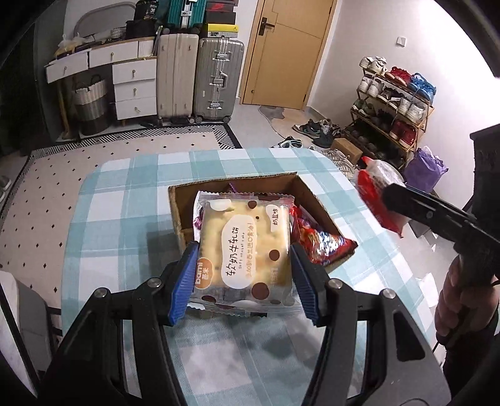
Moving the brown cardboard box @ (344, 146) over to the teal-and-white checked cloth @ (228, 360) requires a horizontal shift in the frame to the left.
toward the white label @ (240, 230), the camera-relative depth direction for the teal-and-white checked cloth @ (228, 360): closer
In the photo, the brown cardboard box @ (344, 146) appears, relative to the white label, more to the right.
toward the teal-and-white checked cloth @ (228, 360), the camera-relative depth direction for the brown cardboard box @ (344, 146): closer
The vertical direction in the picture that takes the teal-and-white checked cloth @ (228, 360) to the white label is up.
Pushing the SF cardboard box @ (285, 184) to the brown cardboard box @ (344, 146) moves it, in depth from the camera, farther
